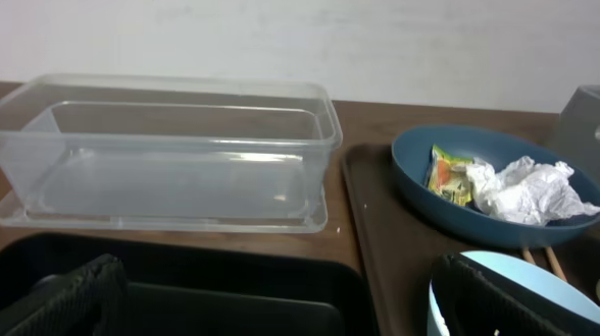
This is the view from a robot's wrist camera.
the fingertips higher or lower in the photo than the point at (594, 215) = lower
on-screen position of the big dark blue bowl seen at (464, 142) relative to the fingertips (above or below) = above
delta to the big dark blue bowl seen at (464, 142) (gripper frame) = right 247 millimetres, then down 105 millimetres, then forward 325 millimetres
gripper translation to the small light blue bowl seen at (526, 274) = right 187 millimetres, then down 117 millimetres, then forward 109 millimetres
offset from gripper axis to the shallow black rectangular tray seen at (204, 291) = left 57 millimetres, then down 143 millimetres
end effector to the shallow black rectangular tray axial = 117 millimetres
